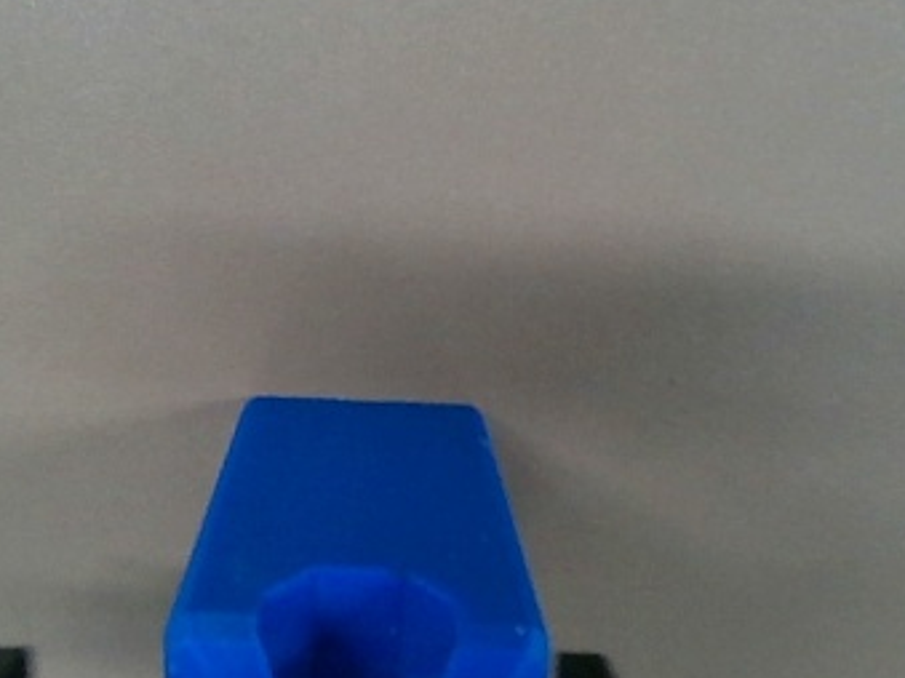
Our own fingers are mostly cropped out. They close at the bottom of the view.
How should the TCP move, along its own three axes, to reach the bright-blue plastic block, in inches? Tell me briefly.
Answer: Estimate: 0.3 in right, 0.6 in up and 0.9 in back.
